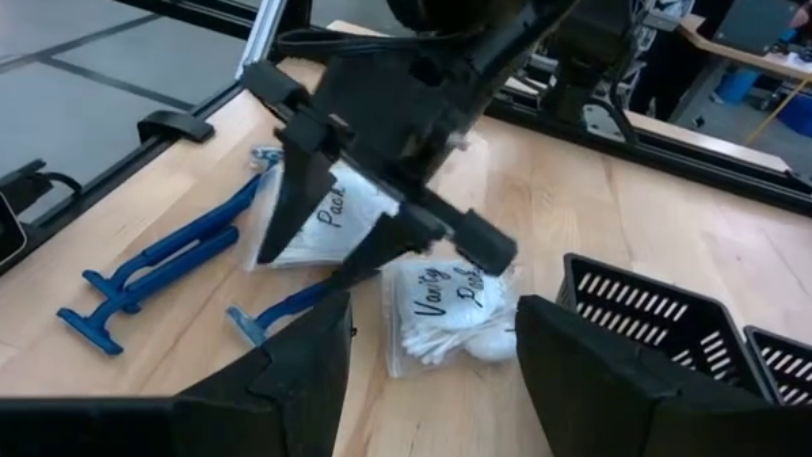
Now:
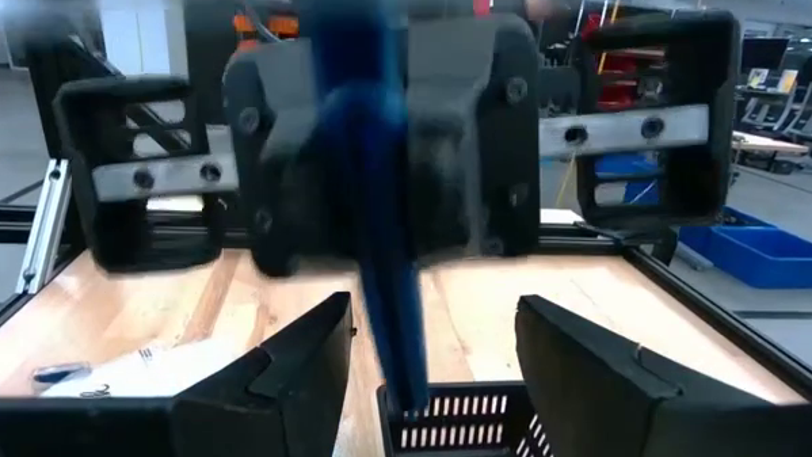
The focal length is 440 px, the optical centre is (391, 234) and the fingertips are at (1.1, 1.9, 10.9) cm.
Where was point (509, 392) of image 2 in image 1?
[691, 303]
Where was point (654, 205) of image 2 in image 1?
out of view
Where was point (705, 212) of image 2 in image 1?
out of view
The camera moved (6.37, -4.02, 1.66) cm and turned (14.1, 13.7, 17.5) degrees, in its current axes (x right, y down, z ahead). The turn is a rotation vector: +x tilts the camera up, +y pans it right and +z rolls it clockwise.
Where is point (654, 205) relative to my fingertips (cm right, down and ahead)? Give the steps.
Same point in image 1: out of view, so can't triangulate
Depth by eye ≈ 12.9 cm
Right of the camera = (x − centre x) × depth ÷ focal length = (654 − 391) × 12.9 ÷ 440 = 7.7 cm
Down from the camera = (y − centre y) × depth ÷ focal length = (205 − 234) × 12.9 ÷ 440 = -0.9 cm
From the fingertips = (right, down, depth) − fingertips = (7.7, -0.9, 12.9) − (1.1, 1.9, 10.9) = (6.6, -2.8, 2.0) cm
Between the fingers? no
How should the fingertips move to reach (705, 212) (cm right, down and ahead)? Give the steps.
Same point in image 1: out of view, so can't triangulate
Depth by eye ≈ 12.3 cm
Right of the camera = (x − centre x) × depth ÷ focal length = (705 − 391) × 12.3 ÷ 440 = 8.8 cm
Down from the camera = (y − centre y) × depth ÷ focal length = (212 − 234) × 12.3 ÷ 440 = -0.6 cm
From the fingertips = (right, down, depth) − fingertips = (8.8, -0.6, 12.3) − (1.1, 1.9, 10.9) = (7.7, -2.5, 1.4) cm
Between the fingers? no
